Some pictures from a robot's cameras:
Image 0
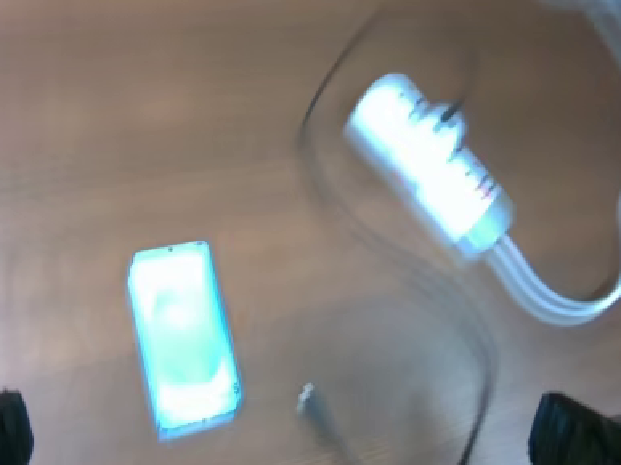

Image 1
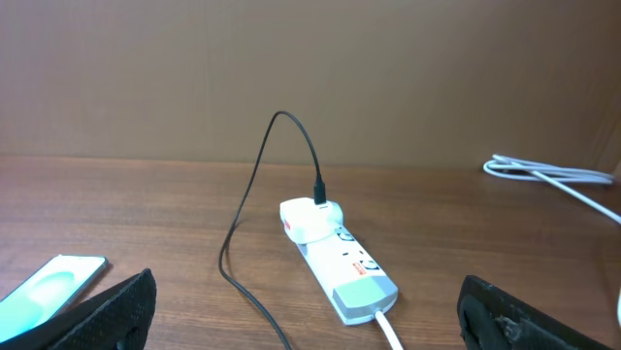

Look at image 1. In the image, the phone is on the left.
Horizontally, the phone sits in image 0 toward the left.
